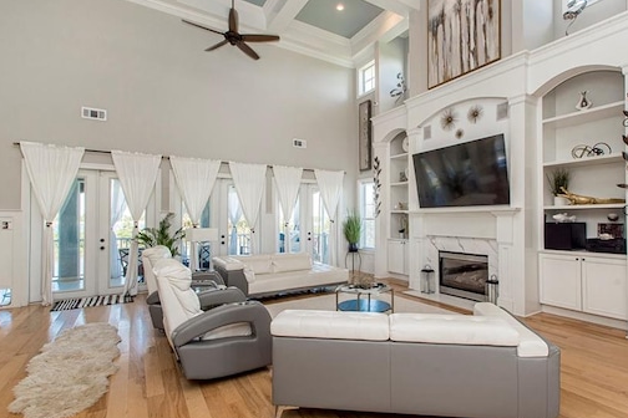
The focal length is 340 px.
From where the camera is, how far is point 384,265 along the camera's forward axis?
7.99m

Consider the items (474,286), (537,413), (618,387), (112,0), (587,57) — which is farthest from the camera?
(112,0)

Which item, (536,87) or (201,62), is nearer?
(536,87)

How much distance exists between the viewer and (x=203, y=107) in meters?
7.52

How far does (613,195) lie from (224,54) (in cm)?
768

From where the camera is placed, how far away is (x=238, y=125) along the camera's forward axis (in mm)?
7876

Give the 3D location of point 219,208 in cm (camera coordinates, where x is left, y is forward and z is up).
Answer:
(201, 769, 2)

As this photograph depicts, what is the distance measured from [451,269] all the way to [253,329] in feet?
13.9

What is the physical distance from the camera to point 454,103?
5809 millimetres

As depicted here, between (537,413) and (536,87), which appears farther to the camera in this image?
(536,87)

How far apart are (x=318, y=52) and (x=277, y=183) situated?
11.8ft

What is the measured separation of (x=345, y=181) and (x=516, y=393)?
24.1 feet

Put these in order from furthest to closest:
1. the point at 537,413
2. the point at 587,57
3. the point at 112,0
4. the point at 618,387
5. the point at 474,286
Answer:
the point at 112,0, the point at 474,286, the point at 587,57, the point at 618,387, the point at 537,413

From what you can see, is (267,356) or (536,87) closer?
(267,356)

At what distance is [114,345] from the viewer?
13.6 feet

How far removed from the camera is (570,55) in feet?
14.1

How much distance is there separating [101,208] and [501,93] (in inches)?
286

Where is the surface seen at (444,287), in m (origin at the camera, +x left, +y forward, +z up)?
(-2.46, 6.19, -1.48)

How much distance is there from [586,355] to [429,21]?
600 centimetres

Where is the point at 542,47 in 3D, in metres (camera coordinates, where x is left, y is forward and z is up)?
(-3.29, 4.55, 2.32)

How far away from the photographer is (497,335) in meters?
2.07

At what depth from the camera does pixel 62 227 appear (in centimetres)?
650

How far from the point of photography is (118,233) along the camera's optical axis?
22.5 feet
